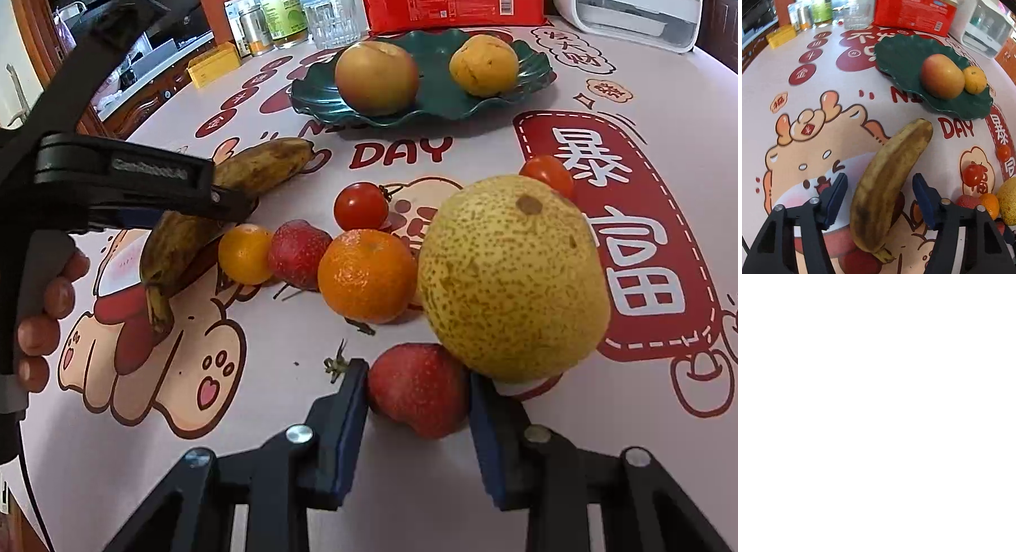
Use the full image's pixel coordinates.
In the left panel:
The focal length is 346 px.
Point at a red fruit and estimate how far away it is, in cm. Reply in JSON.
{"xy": [418, 387], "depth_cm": 9.9}
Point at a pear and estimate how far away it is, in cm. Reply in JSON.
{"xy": [511, 280], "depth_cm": 7.7}
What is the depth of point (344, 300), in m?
0.129
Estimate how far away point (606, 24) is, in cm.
38.1
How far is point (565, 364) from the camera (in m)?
0.084
